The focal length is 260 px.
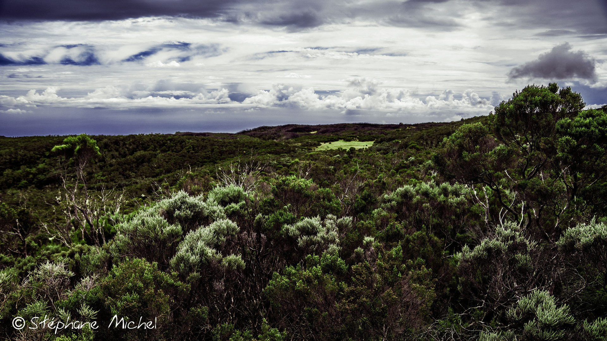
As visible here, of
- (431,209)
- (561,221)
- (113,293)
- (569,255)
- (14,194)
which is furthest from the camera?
(14,194)

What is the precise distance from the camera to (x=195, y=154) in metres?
31.2

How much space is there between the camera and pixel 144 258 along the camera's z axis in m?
4.34

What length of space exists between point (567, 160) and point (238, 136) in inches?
2090

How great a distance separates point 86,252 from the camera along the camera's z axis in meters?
7.35

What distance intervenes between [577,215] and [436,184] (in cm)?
498

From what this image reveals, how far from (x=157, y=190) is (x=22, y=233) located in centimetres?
900

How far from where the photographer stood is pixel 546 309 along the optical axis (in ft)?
10.3

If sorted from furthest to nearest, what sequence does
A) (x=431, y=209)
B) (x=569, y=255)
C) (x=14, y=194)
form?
(x=14, y=194) → (x=431, y=209) → (x=569, y=255)

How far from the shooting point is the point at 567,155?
585 centimetres

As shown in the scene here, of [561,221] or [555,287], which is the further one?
[561,221]

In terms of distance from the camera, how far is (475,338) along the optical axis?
3.75m

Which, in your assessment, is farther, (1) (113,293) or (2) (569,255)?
(2) (569,255)

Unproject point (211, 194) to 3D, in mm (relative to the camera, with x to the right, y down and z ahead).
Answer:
(-2815, 744, 7875)

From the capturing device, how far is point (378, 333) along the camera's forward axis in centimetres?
343

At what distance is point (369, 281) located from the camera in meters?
3.89

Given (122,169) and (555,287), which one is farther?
(122,169)

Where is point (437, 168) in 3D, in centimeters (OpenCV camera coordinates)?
(399, -6, 762)

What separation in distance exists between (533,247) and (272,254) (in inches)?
204

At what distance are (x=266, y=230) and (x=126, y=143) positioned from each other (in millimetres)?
34154

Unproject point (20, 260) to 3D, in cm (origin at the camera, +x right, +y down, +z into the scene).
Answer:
(-817, 260, 738)

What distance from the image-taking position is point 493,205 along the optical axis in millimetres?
8594

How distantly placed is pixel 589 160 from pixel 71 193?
15824 millimetres
